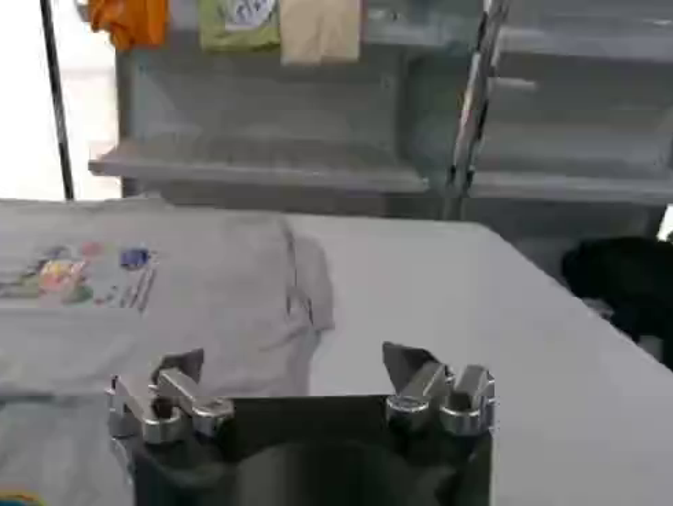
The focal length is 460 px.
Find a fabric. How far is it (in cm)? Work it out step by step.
Location: (322, 24)
Edge pixels: (280, 32), (359, 32)
Span in pixels = 359 - 280 = 79 px
True span ≈ 18.6 cm
Distance from the camera = focal length * true span / span in pixels = 460 * 18.6 / 79 = 108.3 cm
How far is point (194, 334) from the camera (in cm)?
38.8
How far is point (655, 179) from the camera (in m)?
1.38
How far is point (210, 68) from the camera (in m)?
1.44
